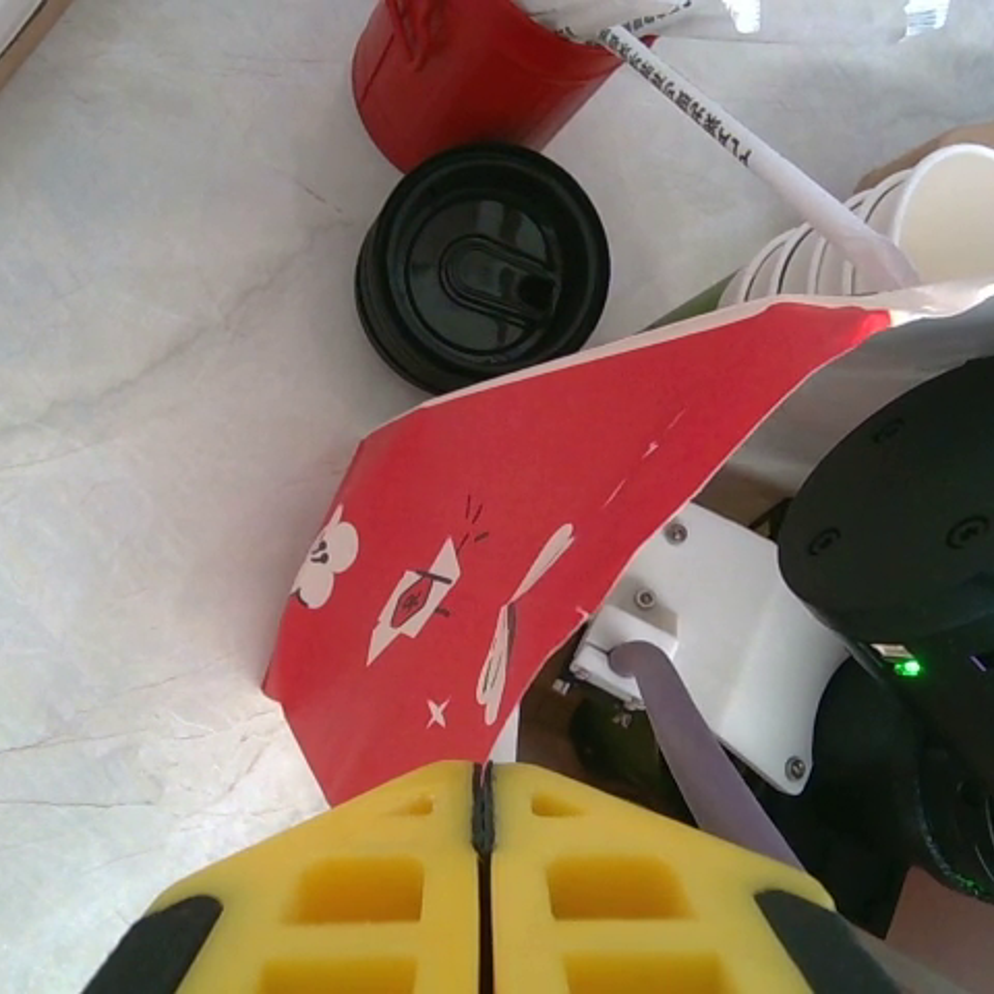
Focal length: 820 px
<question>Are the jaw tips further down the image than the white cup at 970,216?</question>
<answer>Yes</answer>
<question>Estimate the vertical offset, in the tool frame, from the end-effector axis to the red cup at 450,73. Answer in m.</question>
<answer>Up 0.082 meters</answer>
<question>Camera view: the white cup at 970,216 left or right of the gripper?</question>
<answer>Right</answer>
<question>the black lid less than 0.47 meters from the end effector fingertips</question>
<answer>Yes</answer>
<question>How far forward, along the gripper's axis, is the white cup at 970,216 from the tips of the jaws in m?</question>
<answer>Approx. 0.203 meters</answer>
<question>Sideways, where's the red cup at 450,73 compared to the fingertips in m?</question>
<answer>Left 0.009 meters</answer>
